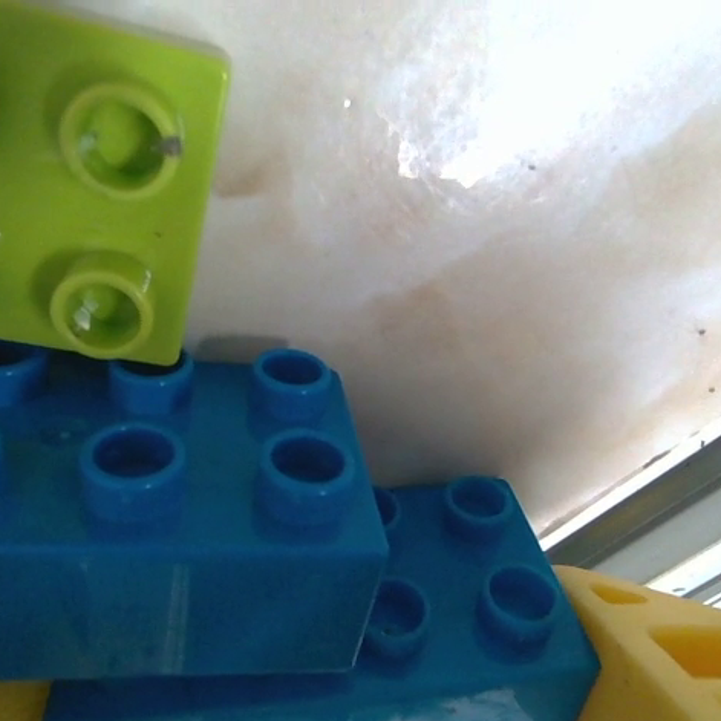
In tool terms, how much left/right and up/down until the tool tip points at the lime green brick? Reply in plain English. Answer: Pointing the fingers straight at the lime green brick calls for a shift of 1.0 inches to the left and 2.6 inches up.
